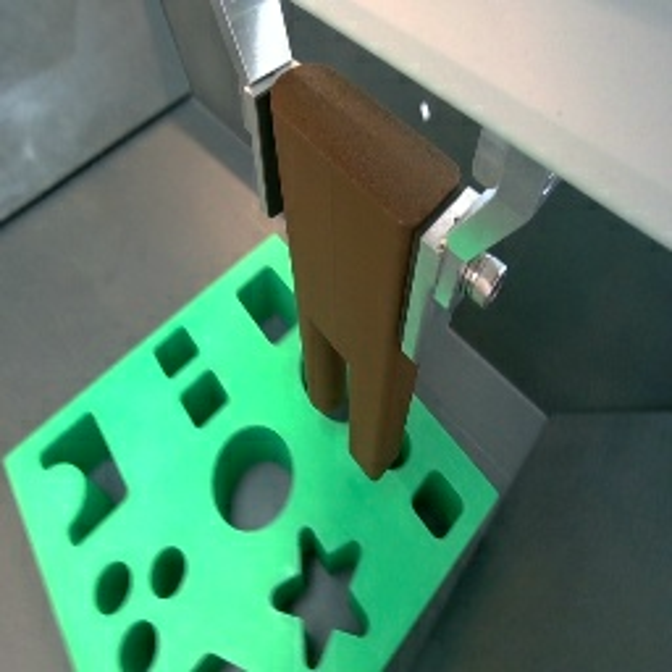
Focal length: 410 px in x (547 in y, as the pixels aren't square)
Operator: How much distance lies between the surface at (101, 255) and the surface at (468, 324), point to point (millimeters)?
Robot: 358 mm
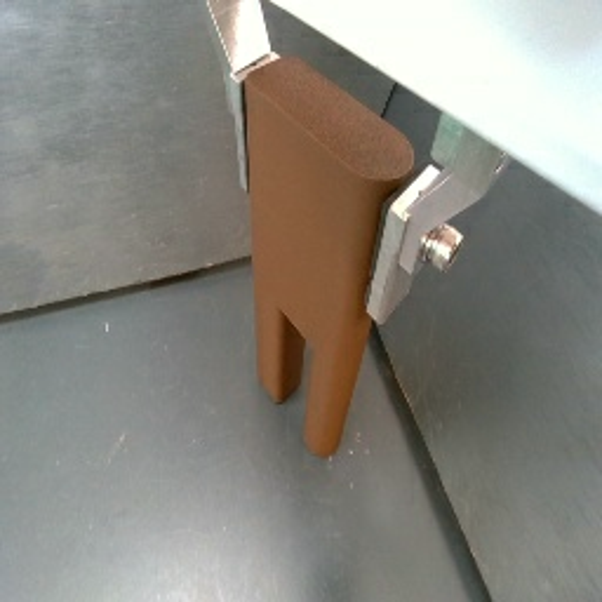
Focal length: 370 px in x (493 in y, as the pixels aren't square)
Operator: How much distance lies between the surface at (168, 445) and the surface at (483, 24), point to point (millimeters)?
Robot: 217 mm
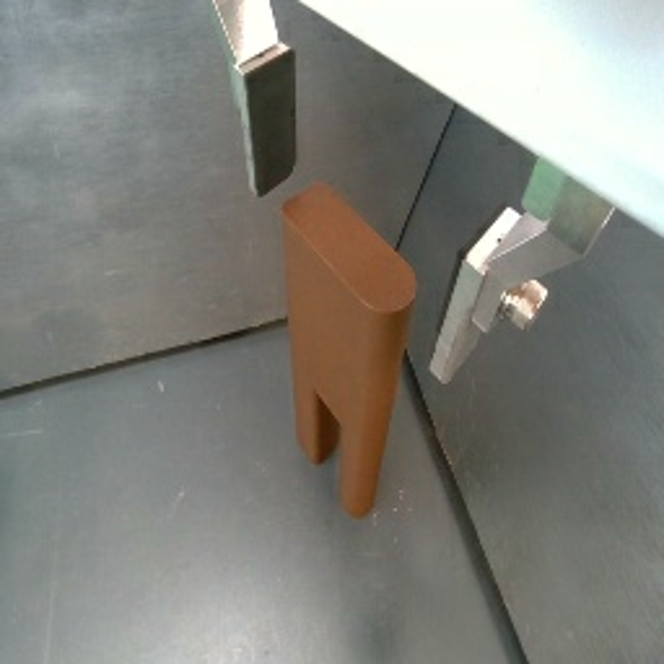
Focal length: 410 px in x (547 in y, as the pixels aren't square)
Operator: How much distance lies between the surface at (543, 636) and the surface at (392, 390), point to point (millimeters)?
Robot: 134 mm
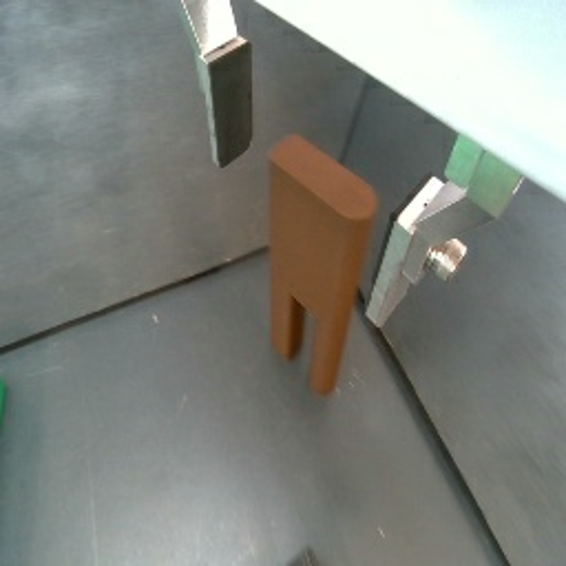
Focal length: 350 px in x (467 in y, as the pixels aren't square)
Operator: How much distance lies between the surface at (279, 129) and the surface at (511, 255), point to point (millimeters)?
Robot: 217 mm
